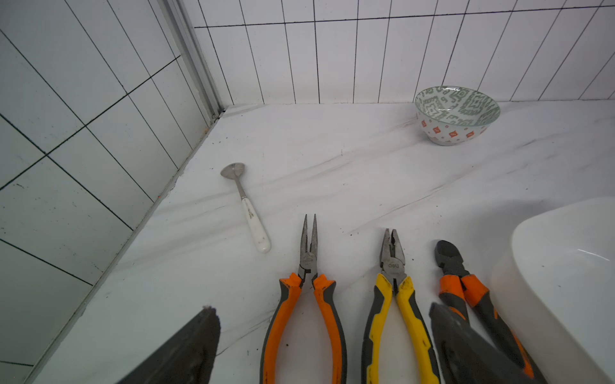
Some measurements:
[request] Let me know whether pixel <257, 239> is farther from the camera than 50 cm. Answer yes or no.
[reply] no
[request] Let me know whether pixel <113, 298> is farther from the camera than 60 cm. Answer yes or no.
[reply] no
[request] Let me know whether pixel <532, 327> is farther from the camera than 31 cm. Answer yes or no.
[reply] no
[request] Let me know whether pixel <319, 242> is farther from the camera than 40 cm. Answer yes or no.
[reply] no
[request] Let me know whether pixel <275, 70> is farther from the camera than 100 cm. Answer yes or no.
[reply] no
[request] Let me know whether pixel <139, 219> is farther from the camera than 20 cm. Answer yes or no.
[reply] yes
